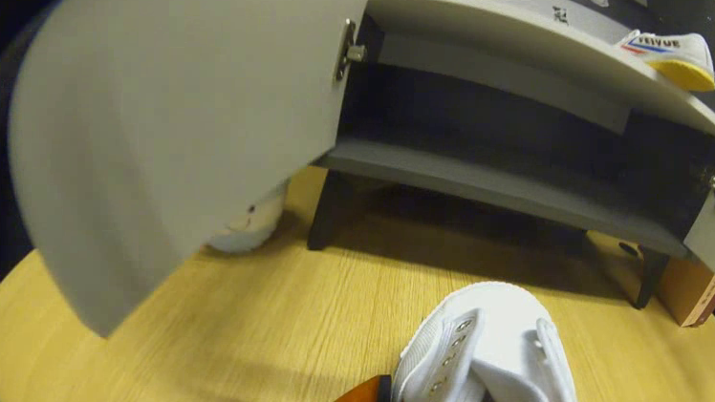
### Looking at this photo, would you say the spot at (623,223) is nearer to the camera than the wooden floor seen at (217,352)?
no

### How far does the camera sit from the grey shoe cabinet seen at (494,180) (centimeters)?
Seen from the camera, the grey shoe cabinet seen at (494,180) lies at a depth of 28 cm.

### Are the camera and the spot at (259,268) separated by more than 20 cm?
yes

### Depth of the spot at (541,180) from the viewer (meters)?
In this image, the depth of the spot at (541,180) is roughly 0.32 m.

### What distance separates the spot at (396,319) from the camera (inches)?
Relative to the camera, the spot at (396,319) sits at a depth of 10 in.

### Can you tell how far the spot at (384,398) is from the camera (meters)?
The distance between the lens and the spot at (384,398) is 0.10 m.

